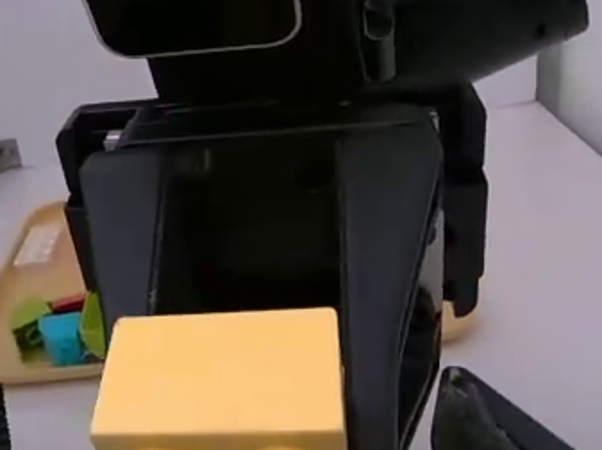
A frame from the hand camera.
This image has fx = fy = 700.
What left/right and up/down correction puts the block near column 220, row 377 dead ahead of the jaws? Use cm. 0.0 cm to the right and 0.7 cm up
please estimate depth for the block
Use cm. roughly 9.1 cm
